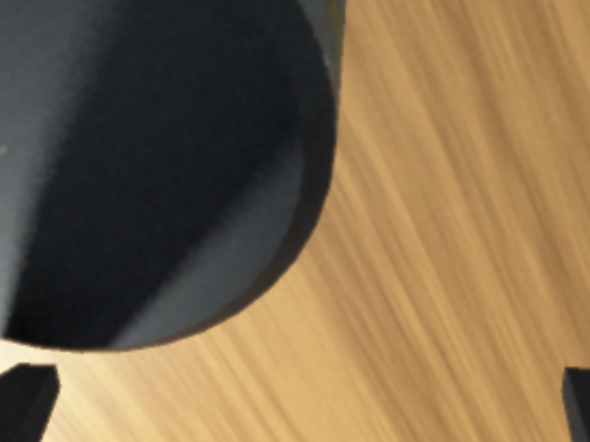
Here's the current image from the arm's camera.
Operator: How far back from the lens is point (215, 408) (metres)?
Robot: Maybe 0.292 metres.
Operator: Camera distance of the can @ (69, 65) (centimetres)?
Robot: 11.5 centimetres from the camera.
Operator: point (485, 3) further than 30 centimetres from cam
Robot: No.
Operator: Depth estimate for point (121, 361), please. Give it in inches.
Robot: Looks like 11.2 inches.
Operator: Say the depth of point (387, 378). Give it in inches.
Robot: 11.1 inches.
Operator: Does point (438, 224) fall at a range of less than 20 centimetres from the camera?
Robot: No.
